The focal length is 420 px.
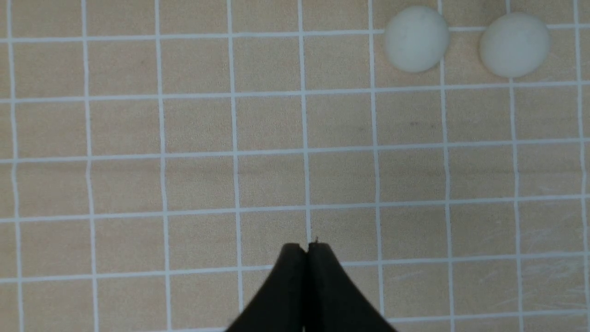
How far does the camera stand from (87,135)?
275 millimetres

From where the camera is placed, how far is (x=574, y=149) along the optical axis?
28.8 centimetres

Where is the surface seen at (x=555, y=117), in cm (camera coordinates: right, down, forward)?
(17.8, -3.7, 28.8)

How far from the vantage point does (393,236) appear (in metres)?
0.28

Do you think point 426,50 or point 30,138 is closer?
point 426,50

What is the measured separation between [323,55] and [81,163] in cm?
17.6

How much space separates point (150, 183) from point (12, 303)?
0.12 m

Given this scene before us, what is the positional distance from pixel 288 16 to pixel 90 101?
5.61 inches

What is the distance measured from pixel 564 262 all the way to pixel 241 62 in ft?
0.85

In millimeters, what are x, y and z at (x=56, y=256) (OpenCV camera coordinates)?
(-158, 55, 274)

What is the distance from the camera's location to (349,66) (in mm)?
282

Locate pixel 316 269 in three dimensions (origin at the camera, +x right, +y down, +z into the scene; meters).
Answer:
(0.005, 0.023, 0.097)

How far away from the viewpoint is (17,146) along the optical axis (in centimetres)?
27.3

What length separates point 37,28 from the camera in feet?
0.90

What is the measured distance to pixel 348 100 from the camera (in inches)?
11.12

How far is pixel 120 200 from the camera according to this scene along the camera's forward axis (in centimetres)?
27.6

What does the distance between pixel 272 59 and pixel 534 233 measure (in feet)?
0.71

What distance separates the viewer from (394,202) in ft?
0.93

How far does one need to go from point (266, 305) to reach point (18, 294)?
265mm

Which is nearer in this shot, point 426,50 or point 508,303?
point 426,50

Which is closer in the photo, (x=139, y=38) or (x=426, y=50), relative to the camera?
(x=426, y=50)
